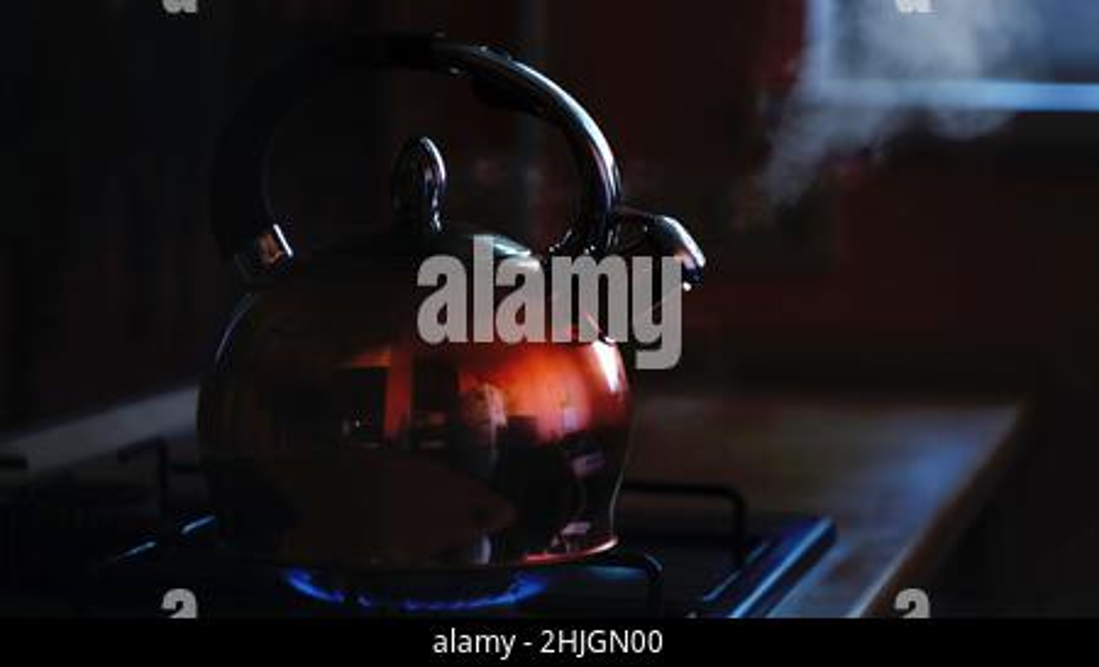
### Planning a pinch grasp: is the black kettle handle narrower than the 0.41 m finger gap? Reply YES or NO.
YES

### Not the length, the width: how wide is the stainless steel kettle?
The width across the stainless steel kettle works out to 0.23 m.

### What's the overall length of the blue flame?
The overall length of the blue flame works out to 0.12 m.

